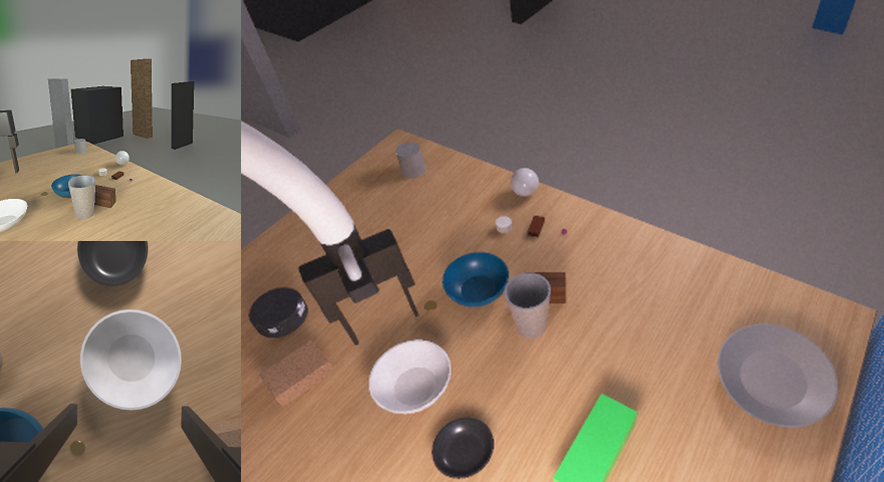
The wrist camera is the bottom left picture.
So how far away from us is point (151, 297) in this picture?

In this image, the depth of point (151, 297) is roughly 27.4 cm.

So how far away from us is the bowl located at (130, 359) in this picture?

In this image, the depth of the bowl located at (130, 359) is roughly 28.2 cm.

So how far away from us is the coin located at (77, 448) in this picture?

In this image, the depth of the coin located at (77, 448) is roughly 30.5 cm.

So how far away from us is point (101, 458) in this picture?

In this image, the depth of point (101, 458) is roughly 30.6 cm.

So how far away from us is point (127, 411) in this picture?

In this image, the depth of point (127, 411) is roughly 29.5 cm.

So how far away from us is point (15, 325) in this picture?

In this image, the depth of point (15, 325) is roughly 29.3 cm.

